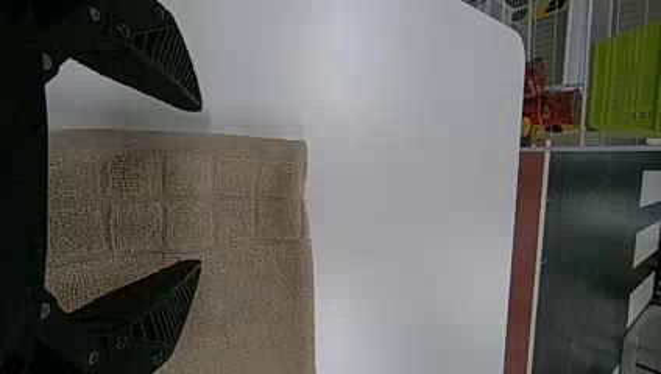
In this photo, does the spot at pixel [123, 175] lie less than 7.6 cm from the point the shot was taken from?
No.
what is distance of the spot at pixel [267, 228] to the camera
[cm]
23.8 cm.
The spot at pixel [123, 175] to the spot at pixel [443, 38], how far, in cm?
32.0 cm.
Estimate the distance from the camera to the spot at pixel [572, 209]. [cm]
310.8 cm.
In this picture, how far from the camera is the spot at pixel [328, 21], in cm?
25.8 cm.
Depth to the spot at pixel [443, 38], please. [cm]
34.9 cm.
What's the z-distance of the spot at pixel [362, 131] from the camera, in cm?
28.9 cm.
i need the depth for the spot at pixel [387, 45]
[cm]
29.9 cm.
